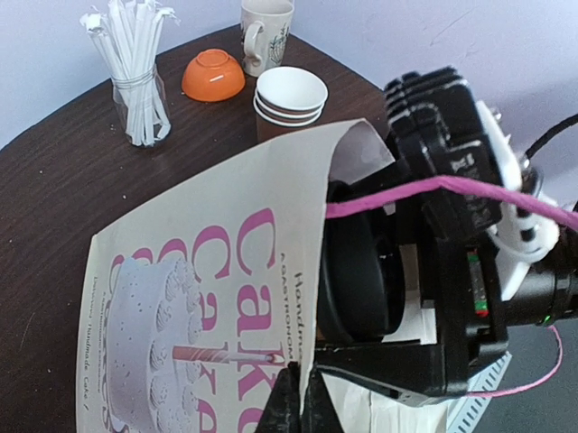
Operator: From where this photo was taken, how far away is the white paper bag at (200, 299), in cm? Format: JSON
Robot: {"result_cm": 13.7}
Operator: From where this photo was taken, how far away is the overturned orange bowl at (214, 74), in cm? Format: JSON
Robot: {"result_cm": 45.1}
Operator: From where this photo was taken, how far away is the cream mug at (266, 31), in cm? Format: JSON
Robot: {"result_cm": 43.0}
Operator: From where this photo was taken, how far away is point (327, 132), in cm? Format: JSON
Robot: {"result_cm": 11.5}
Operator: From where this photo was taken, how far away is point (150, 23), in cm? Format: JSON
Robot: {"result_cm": 26.2}
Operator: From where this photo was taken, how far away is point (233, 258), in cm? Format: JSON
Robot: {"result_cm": 12.9}
